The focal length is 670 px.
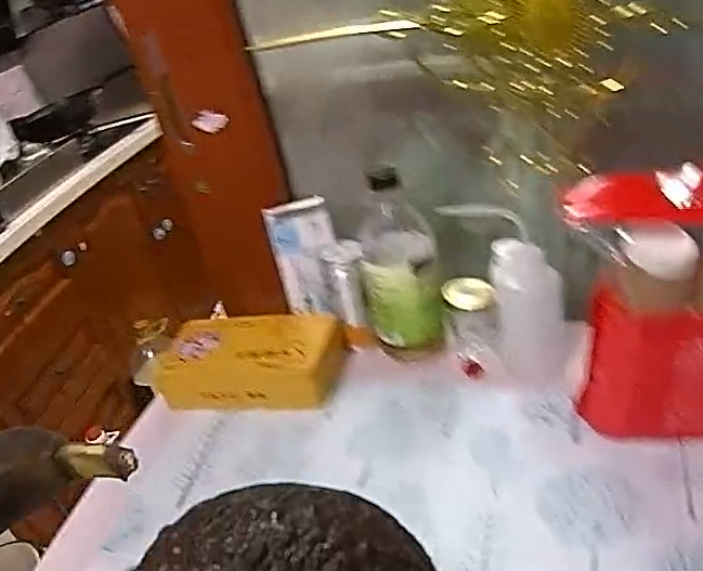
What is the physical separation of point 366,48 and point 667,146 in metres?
0.308

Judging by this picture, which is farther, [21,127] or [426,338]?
[21,127]

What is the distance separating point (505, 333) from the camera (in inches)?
24.40

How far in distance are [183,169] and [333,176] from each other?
0.182 m

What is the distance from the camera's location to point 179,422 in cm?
65.9

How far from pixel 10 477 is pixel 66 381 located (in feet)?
4.771

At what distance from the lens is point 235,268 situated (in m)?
0.812

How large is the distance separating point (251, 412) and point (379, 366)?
0.454 feet

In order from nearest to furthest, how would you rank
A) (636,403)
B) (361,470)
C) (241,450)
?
1. (636,403)
2. (361,470)
3. (241,450)

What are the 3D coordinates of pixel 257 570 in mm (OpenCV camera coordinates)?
(-14, 43, 93)

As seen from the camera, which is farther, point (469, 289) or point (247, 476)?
point (469, 289)

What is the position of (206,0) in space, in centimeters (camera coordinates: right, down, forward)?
(-13.5, -30.2, 62.9)

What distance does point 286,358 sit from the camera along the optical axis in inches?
25.16

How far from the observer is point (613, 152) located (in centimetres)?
62.3

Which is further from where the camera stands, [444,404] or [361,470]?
[444,404]

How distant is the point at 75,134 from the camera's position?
73.27 inches

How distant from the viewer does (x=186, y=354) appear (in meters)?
0.682

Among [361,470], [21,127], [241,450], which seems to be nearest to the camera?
[361,470]

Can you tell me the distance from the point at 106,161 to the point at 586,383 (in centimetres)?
151.4

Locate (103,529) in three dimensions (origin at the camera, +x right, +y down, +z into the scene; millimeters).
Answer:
(-226, 214, 542)

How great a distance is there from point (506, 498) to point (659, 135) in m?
0.388

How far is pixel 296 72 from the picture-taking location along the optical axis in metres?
0.675

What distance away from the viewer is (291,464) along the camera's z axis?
0.574 m
